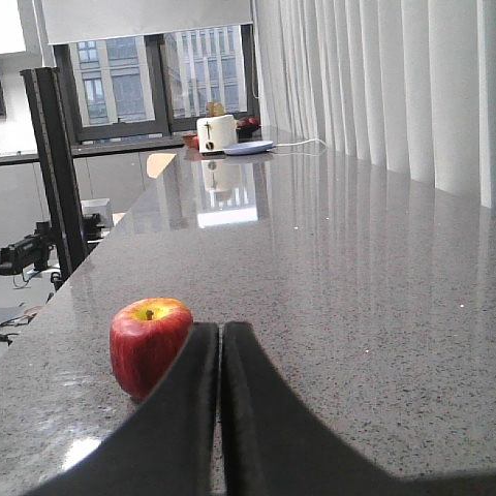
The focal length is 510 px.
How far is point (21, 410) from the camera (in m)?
0.389
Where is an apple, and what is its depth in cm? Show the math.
Location: (147, 330)
Opposite edges: (115, 377), (172, 298)
Size in pixels = sqrt((172 - 115)^2 + (377 - 298)^2) = 97 px
True size ≈ 7.0 cm
Depth = focal length * true size / size in pixels = 510 * 7.0 / 97 = 36.8 cm
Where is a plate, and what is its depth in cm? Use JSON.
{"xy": [250, 147], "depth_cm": 214.9}
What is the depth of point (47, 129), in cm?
205.7
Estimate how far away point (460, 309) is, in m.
0.478
